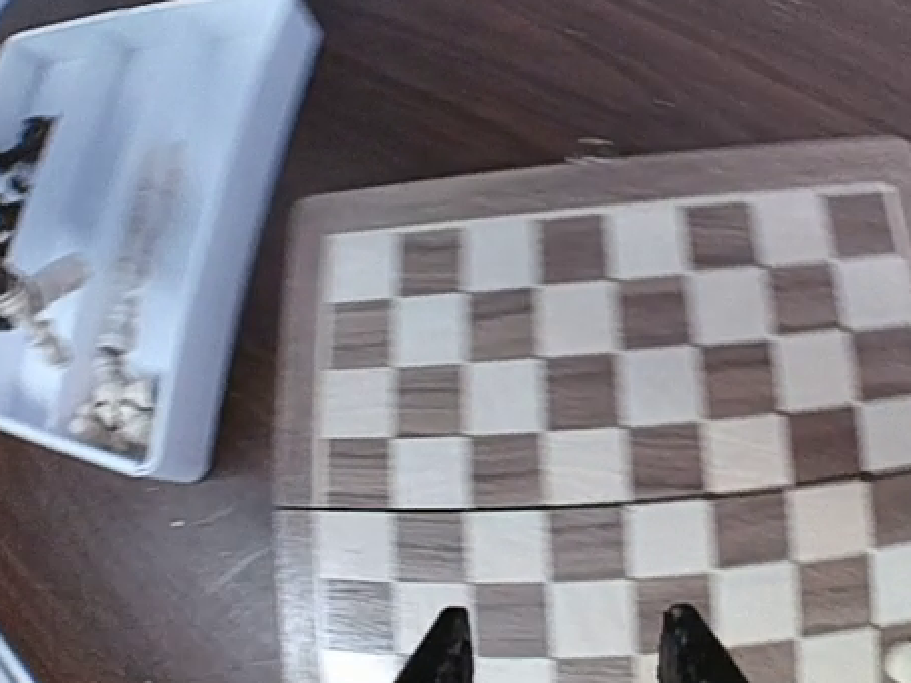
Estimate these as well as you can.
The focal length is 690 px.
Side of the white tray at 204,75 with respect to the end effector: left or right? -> left
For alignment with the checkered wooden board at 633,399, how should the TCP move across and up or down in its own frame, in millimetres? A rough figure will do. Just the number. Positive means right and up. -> [27, -61]
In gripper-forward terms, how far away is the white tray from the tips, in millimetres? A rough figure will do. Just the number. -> 332
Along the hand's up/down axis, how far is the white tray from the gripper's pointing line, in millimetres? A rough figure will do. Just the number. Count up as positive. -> 48
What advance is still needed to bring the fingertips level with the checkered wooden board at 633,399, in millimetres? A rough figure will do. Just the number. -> 154
